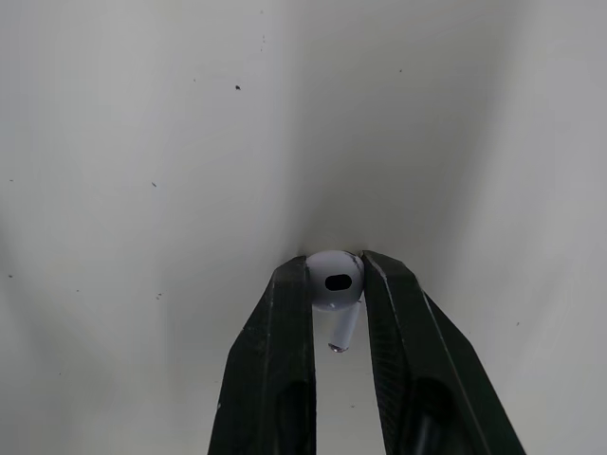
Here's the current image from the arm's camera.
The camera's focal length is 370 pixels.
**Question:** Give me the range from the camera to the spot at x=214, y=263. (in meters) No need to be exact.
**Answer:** 0.10 m

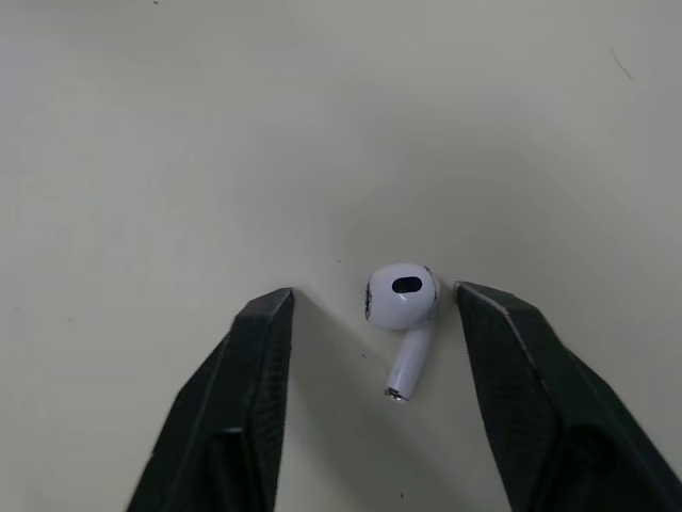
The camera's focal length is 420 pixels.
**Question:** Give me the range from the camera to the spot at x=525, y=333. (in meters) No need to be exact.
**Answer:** 0.07 m

